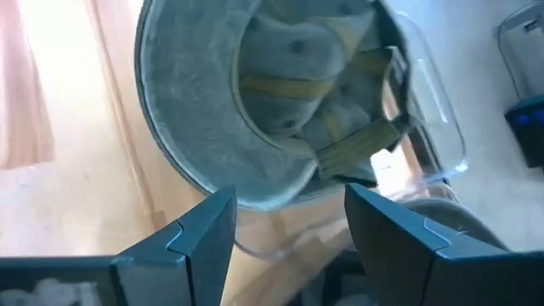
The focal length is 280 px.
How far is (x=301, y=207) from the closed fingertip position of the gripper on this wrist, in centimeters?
20.6

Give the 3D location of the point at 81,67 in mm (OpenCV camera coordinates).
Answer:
(-174, -79, 250)

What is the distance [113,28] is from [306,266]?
31.1cm

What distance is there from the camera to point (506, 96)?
2167mm

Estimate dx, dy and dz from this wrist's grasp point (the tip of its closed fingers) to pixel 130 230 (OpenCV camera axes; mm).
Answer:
(-132, 48, 128)

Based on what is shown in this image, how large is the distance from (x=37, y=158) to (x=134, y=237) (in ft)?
0.329

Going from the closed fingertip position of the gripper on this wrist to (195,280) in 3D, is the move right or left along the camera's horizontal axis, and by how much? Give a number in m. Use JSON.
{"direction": "left", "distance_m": 0.028}

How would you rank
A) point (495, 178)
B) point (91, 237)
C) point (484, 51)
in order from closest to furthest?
point (91, 237) → point (495, 178) → point (484, 51)

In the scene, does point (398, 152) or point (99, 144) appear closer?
point (99, 144)

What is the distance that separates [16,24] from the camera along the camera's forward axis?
23.8 centimetres

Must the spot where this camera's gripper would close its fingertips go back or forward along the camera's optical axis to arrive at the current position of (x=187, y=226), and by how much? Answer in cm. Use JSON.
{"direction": "back", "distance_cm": 3.8}

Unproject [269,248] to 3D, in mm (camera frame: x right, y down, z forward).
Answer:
(-1, 97, 283)

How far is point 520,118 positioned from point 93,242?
2.763m

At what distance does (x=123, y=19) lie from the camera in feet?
0.906

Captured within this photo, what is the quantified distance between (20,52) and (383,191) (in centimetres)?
40.8

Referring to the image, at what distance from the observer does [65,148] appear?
0.758 ft

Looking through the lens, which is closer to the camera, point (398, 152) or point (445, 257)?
point (445, 257)

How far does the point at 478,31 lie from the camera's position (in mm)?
2222

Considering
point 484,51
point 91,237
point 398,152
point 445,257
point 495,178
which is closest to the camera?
point 445,257

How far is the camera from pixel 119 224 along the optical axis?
23.4 cm

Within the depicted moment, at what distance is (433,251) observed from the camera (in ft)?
0.192

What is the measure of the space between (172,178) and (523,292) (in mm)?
256

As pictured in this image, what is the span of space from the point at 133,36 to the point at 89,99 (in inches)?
3.06

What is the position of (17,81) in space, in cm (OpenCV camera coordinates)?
(-21.2, -6.1, 22.8)

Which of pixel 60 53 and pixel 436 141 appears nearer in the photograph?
pixel 60 53

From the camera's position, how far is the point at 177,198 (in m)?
0.258

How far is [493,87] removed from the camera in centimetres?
212.2
